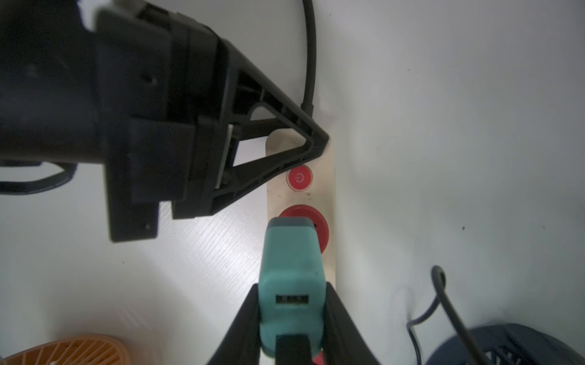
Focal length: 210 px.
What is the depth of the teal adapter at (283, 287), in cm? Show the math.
Physical size ≈ 2.5 cm
Edge pixels: (258, 287), (325, 287)
Size in pixels = 325 - 258 = 67 px
Distance = focal length · physical size / size in pixels = 210 · 2.5 / 67 = 7.8 cm
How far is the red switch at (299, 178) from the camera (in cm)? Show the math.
Physical size ≈ 1.8 cm
Edge pixels: (288, 183), (312, 174)
Size in pixels = √((312 - 288)² + (183 - 174)²) = 26 px
Distance = focal length · physical size / size in pixels = 210 · 1.8 / 26 = 14.5 cm
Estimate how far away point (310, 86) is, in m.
0.152
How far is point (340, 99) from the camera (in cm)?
16.0
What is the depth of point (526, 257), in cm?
15.3
